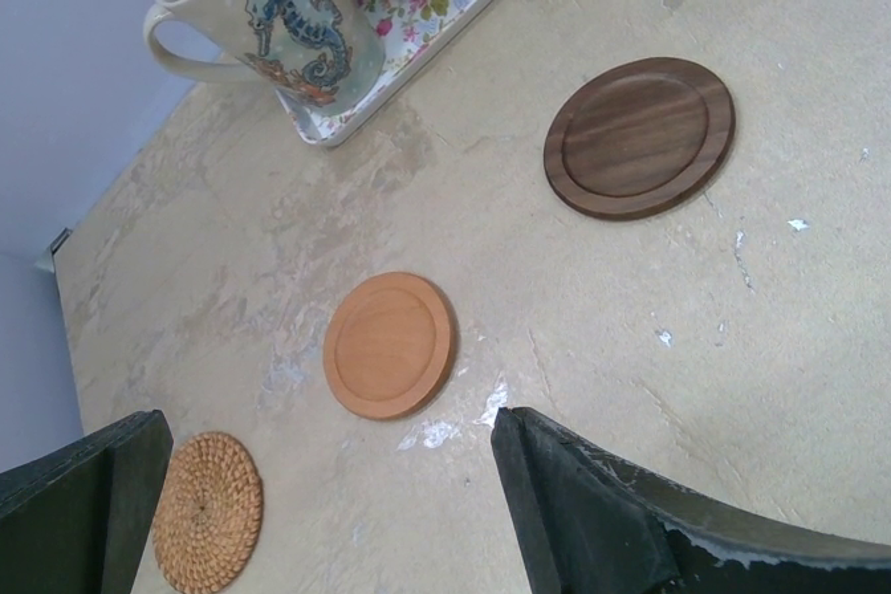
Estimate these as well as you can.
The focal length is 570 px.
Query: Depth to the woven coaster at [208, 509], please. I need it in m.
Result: approx. 0.39 m
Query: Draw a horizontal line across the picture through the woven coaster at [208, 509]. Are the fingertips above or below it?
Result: above
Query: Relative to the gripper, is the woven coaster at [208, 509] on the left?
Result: yes
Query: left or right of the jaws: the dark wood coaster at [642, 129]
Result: right
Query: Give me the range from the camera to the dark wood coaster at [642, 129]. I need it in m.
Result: approx. 0.29 m
